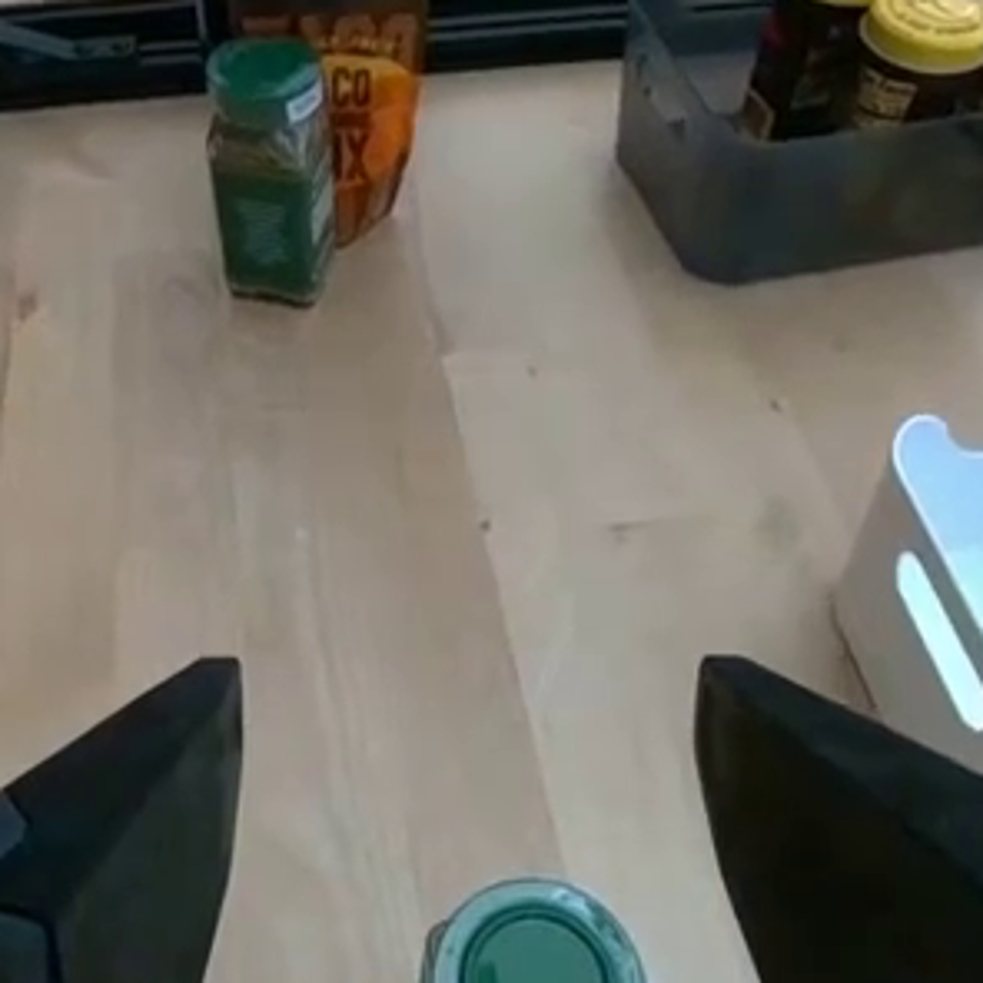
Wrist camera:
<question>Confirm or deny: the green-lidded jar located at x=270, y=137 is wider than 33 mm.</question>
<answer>Yep.</answer>
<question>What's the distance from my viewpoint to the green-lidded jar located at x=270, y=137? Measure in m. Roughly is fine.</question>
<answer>0.42</answer>
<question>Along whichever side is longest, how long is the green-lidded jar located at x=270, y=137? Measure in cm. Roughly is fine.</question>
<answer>11</answer>
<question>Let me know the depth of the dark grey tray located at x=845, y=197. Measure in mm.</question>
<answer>456</answer>
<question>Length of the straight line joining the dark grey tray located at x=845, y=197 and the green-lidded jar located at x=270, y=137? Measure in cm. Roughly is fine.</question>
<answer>24</answer>
